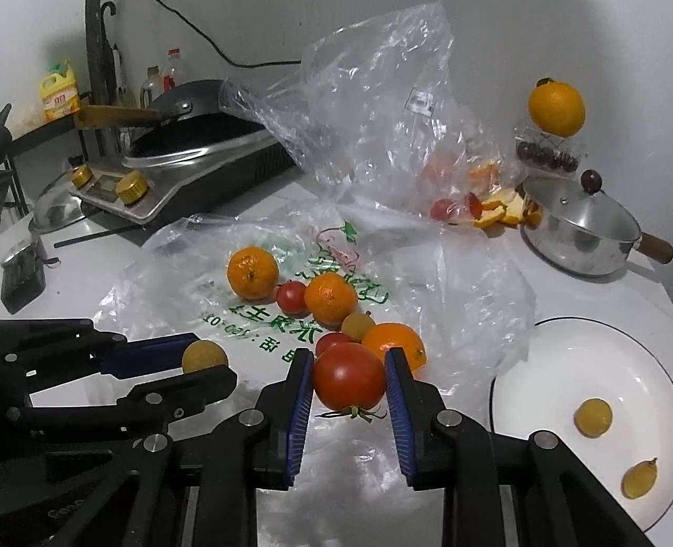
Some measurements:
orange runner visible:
No.
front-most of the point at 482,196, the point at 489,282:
The point at 489,282.
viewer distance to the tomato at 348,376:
4.2 inches.
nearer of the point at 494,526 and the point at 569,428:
The point at 494,526.
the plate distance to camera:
7.3 inches.
